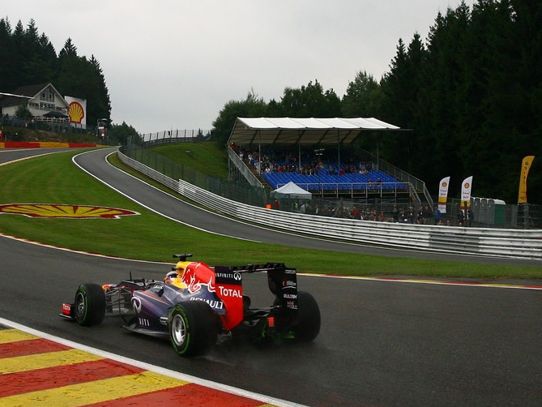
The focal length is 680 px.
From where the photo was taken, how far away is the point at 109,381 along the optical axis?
6.91 m

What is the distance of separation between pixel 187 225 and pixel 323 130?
3020 cm

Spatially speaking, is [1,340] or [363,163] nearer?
[1,340]

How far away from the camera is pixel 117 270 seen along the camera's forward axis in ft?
51.6

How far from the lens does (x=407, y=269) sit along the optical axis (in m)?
16.9

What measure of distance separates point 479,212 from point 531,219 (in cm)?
584

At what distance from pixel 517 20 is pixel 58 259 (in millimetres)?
43799

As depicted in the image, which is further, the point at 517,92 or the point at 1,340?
the point at 517,92

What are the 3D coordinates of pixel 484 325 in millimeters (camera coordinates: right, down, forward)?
(2744, 1556, 9140)

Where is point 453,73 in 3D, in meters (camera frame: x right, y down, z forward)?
(17.13, -12.30, 64.74)

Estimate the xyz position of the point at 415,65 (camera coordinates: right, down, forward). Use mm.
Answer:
(15826, -15240, 75296)

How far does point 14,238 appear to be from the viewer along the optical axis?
72.2ft

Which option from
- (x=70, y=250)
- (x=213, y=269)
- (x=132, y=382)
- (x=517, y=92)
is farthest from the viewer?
(x=517, y=92)

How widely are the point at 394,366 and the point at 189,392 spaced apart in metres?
2.18

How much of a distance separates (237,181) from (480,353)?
171 feet

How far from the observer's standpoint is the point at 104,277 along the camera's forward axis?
47.3ft

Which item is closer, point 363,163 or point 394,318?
point 394,318

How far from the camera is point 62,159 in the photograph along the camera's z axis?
60.4 metres

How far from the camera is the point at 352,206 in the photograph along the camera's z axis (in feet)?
115

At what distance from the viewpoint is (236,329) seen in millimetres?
8343

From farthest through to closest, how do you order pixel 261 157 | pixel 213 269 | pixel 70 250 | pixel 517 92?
pixel 261 157 > pixel 517 92 > pixel 70 250 > pixel 213 269

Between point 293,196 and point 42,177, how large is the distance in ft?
61.6

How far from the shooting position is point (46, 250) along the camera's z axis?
19.1 m
